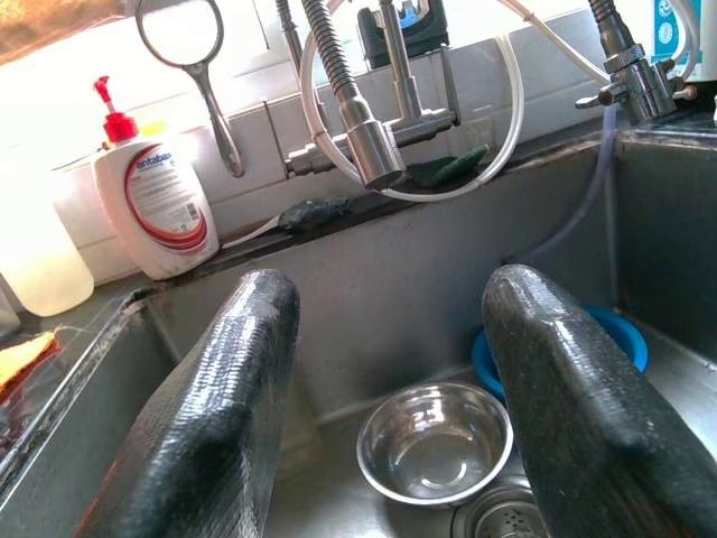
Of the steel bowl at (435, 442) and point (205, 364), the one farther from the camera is the steel bowl at (435, 442).
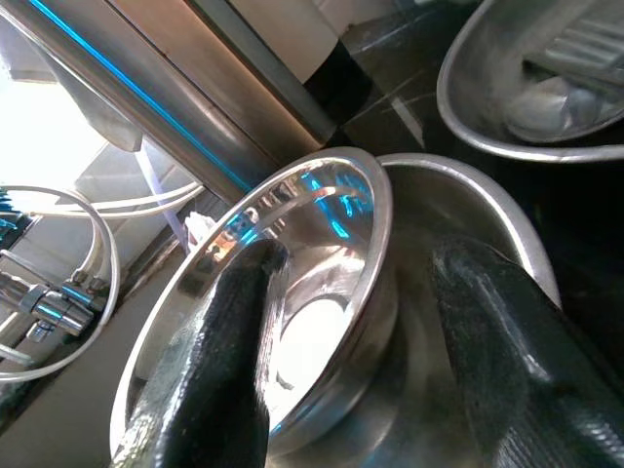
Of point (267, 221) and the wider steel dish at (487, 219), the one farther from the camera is point (267, 221).
